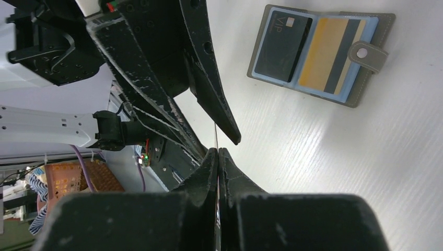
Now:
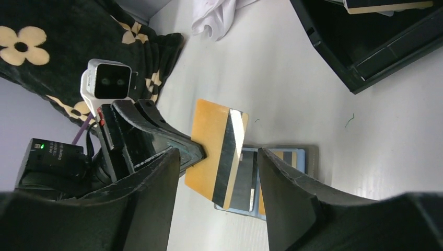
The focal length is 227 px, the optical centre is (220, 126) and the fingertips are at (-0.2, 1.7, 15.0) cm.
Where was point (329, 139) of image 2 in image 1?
[411, 9]
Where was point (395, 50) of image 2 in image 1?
out of view
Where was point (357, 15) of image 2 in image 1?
out of view
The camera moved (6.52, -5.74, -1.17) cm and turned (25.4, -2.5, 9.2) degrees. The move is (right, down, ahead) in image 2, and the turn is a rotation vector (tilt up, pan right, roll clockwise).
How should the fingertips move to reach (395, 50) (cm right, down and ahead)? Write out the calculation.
In image 1: out of view, so can't triangulate
Estimated depth ≈ 19.5 cm
Right of the camera ≈ 15.2 cm
Down from the camera ≈ -6.6 cm
Offset = (right, down, depth) - fingertips = (15.2, -6.6, 19.5) - (-0.2, 1.7, 15.0) = (15.4, -8.3, 4.5) cm
Would the fingertips close on that exact spot? no
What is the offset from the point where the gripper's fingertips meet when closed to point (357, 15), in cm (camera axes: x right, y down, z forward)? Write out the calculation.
In image 1: out of view, so can't triangulate
Estimated depth ≈ 24.9 cm
Right of the camera ≈ 15.2 cm
Down from the camera ≈ -12.3 cm
Offset = (right, down, depth) - fingertips = (15.2, -12.3, 24.9) - (-0.2, 1.7, 15.0) = (15.4, -14.0, 9.9) cm
Would the fingertips close on that exact spot? no
